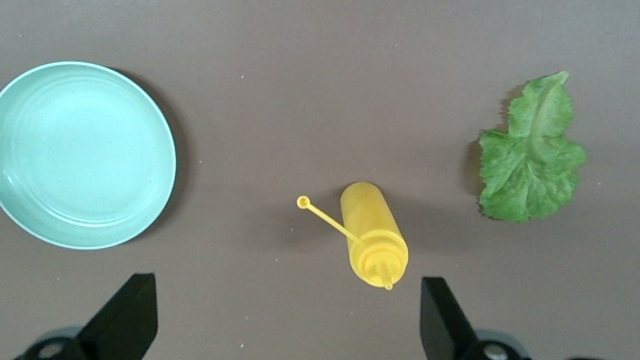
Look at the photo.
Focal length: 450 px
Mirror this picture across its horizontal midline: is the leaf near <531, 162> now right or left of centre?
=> right
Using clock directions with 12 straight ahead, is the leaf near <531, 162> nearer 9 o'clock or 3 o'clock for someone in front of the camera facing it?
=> 9 o'clock
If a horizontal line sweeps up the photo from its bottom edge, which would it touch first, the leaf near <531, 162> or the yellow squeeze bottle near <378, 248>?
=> the yellow squeeze bottle
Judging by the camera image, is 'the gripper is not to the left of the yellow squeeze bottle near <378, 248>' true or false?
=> false
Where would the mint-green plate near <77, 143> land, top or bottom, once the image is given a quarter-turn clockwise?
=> top
